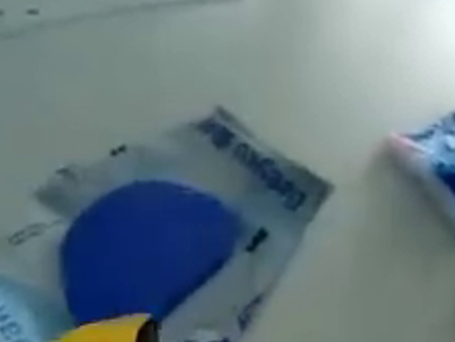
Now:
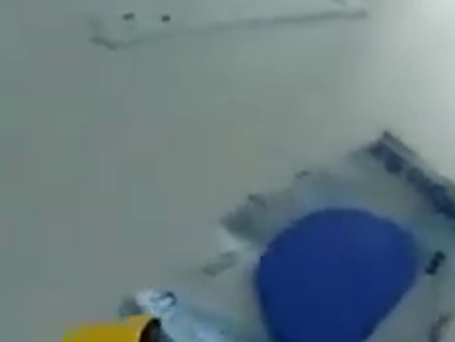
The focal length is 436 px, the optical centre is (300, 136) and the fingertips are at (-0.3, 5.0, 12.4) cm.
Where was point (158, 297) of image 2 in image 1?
out of view
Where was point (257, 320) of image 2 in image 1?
[57, 288]
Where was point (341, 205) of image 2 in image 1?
[156, 179]
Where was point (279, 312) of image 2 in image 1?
[79, 281]
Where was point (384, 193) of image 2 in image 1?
[207, 168]
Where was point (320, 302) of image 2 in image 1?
[122, 274]
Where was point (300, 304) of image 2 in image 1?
[101, 275]
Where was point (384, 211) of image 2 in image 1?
[205, 186]
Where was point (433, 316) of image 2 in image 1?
[247, 296]
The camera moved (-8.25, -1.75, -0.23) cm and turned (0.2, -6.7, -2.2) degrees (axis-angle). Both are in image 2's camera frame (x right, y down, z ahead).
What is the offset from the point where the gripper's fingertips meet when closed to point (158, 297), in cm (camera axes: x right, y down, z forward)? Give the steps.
Same point in image 1: out of view, so can't triangulate
Estimated depth ≈ 18.2 cm
Right of the camera ≈ -6.5 cm
Down from the camera ≈ 7.3 cm
Offset = (right, down, depth) - fingertips = (-6.5, 7.3, 18.2) - (-0.3, 5.0, 12.4) = (-6.2, 2.3, 5.8) cm
Between the fingers? no
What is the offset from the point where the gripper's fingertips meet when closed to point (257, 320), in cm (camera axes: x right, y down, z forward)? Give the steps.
Same point in image 1: (57, 288)
Lens distortion: too large to triangulate
Estimated depth ≈ 20.1 cm
Right of the camera ≈ -2.1 cm
Down from the camera ≈ 9.1 cm
Offset = (right, down, depth) - fingertips = (-2.1, 9.1, 20.1) - (-0.3, 5.0, 12.4) = (-1.8, 4.1, 7.7) cm
Between the fingers? no
